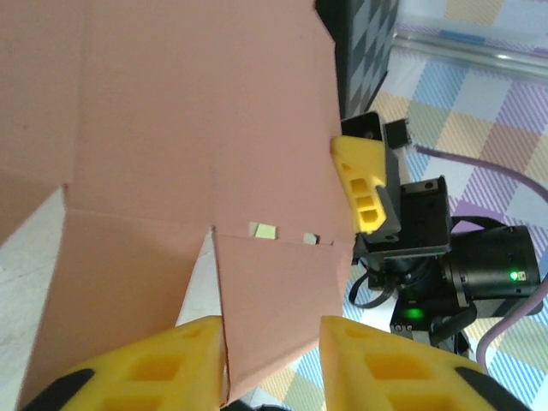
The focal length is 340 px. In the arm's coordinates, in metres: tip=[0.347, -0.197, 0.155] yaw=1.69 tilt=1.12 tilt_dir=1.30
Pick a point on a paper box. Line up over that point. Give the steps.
Paper box: at (197, 128)
Spot straight below the gripper: (221, 308)
Offset right in the image ≈ 0.032 m (as if seen from straight overhead; perspective puts the point's pixel left of the landing spot)
Offset up in the image ≈ 0.035 m
Image right, in the arm's axes = (cos(yaw), sin(yaw)) = (cos(1.69), sin(1.69)) = (-0.119, 0.993)
Image up, in the arm's axes = (-sin(yaw), cos(yaw)) = (-0.993, -0.119)
Move = offset right * image right + offset up * image up = 0.032 * (-0.119, 0.993) + 0.035 * (-0.993, -0.119) = (-0.039, 0.028) m
Goal = tip + move = (0.347, -0.197) + (-0.039, 0.028) = (0.308, -0.169) m
Distance to move = sqrt((-0.039)^2 + 0.028^2) = 0.048 m
Lined up to begin with (within 0.02 m)? 0.048 >= 0.02, so no
